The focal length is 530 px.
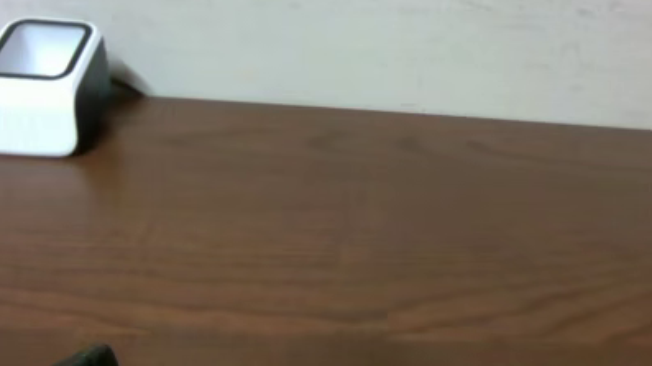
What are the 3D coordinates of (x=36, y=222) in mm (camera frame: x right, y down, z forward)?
(-203, 28, 399)

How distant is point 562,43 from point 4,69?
0.53m

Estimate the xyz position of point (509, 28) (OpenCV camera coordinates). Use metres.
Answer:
(0.198, -0.165, 0.557)

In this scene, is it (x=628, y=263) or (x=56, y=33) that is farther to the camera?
(x=56, y=33)

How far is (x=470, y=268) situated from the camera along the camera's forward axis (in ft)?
1.21

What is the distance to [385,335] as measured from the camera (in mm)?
311

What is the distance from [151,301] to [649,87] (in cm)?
56.9

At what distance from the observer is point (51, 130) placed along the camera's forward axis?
0.46 meters

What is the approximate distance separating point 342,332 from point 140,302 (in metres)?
0.12

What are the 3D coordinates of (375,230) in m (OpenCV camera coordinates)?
(0.038, 0.036, 0.404)

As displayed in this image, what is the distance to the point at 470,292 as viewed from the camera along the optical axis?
1.136ft

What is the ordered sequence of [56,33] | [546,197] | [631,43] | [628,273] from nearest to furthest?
[628,273] → [546,197] → [56,33] → [631,43]

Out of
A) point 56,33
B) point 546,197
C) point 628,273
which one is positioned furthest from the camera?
point 56,33

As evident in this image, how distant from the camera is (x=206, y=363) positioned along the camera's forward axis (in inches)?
11.47

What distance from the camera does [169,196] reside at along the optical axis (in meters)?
0.43

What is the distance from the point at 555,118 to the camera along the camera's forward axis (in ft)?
1.98

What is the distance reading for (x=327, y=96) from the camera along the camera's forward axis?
601 millimetres

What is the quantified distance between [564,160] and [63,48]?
1.578ft

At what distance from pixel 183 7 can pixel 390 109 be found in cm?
24.0

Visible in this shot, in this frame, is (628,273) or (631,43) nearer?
(628,273)

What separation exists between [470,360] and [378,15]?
1.247ft

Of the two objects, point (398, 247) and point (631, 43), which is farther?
point (631, 43)

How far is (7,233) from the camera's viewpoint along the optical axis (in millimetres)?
386
